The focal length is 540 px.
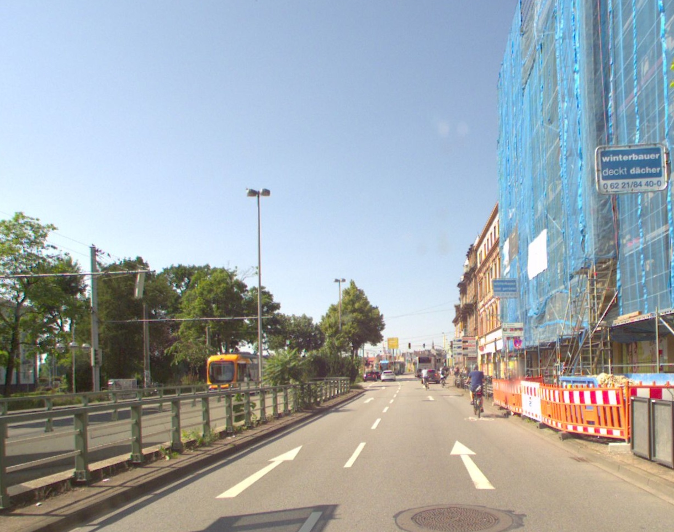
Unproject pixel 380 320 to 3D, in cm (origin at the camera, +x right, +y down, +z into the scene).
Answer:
(613, 730, 7260)

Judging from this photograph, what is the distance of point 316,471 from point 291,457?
185cm

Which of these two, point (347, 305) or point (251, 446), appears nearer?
point (251, 446)

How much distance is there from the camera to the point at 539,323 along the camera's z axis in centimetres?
2471

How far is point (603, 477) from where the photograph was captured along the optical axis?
22.3 ft

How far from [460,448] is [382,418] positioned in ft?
23.6

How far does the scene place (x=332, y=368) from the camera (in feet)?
146

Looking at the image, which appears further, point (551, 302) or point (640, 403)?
point (551, 302)

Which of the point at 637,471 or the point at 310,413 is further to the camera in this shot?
the point at 310,413

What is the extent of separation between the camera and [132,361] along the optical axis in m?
50.1

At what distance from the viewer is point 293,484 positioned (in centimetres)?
722

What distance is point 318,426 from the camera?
1579 centimetres

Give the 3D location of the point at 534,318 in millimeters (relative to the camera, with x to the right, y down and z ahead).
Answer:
(9662, 2462, 25221)

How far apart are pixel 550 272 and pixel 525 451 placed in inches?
580

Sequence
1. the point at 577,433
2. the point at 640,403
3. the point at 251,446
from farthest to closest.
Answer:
the point at 251,446
the point at 577,433
the point at 640,403

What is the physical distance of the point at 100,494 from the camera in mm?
6903

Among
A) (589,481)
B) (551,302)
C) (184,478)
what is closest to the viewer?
(589,481)

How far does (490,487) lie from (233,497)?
3382 mm

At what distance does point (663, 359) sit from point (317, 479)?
11718 mm

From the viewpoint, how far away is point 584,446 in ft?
30.5

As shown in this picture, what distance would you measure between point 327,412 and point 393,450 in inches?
494

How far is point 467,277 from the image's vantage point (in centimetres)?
7296

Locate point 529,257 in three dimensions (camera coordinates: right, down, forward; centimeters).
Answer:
(982, -47, 2669)
